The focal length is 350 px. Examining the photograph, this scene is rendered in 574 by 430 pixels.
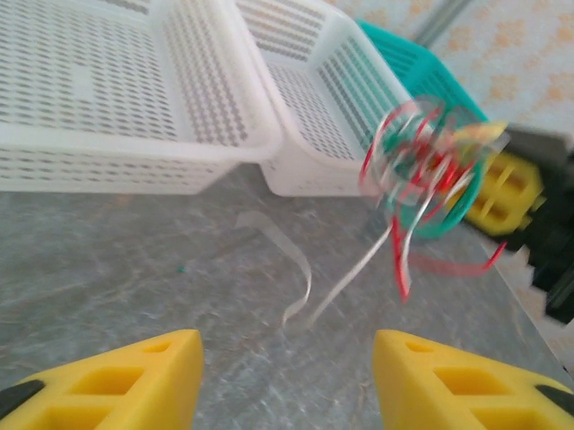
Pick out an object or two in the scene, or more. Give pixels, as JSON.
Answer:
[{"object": "pale strand", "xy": [306, 266]}]

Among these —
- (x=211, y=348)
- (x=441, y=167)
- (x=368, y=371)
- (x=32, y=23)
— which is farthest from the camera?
(x=32, y=23)

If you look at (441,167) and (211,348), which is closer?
(441,167)

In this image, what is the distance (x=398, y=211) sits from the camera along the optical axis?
6.31 inches

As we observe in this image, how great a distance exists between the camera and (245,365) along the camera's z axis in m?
0.283

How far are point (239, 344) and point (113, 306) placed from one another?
102mm

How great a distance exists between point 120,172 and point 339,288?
0.243 m

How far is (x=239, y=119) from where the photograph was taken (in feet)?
1.063

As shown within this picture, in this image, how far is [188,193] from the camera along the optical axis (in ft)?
1.102

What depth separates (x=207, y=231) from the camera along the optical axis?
0.336 m

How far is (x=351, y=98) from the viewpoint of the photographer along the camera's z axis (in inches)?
22.25

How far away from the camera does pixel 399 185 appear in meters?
0.157

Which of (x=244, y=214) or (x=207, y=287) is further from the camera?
(x=244, y=214)

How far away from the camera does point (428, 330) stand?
415 mm

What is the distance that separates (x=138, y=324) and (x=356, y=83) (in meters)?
0.475

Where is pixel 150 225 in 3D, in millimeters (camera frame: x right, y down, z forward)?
(-116, 8, 309)

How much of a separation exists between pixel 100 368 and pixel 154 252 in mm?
238

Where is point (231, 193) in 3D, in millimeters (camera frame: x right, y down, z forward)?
(-54, -23, 378)
